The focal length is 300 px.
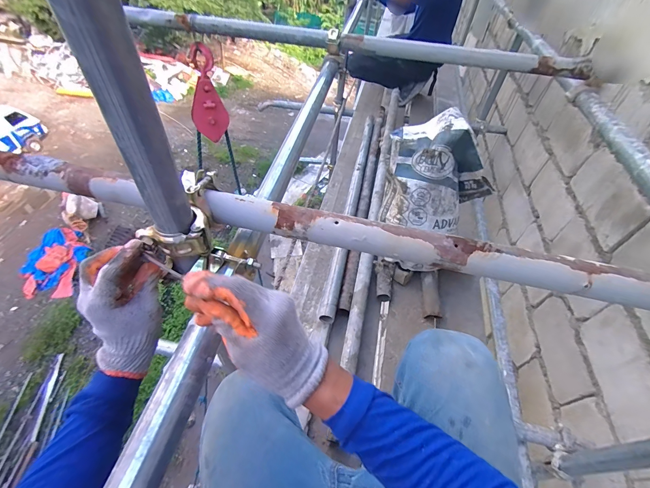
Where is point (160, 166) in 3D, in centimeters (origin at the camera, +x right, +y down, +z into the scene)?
(-17.4, -8.2, 32.1)

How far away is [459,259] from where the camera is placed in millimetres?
394

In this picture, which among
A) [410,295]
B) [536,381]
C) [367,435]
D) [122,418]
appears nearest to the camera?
[367,435]

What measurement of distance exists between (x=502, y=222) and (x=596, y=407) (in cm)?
106.1

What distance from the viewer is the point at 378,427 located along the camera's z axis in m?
0.286

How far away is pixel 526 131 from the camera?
1660 mm

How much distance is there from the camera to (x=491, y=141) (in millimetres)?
2173

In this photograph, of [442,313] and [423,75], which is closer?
[442,313]

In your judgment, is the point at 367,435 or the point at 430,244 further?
the point at 430,244

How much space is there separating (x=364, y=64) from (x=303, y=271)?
130.8cm

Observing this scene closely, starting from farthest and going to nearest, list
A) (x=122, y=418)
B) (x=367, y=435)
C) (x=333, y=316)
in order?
(x=333, y=316)
(x=122, y=418)
(x=367, y=435)

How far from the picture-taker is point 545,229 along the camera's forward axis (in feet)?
4.443

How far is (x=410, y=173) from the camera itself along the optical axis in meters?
0.855

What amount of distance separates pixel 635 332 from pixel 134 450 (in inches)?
47.21

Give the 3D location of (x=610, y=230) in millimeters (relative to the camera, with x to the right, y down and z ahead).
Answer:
(937, -42, 999)

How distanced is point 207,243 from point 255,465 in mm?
347

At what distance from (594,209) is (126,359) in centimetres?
142.6

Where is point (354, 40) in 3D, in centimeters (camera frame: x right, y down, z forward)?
(9.0, -61.4, 92.9)

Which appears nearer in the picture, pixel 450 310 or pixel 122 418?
pixel 122 418

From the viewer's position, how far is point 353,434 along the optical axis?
286 mm

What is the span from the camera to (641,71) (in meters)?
0.971

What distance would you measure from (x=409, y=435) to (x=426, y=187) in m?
0.684

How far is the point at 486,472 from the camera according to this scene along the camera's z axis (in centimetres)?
26.3
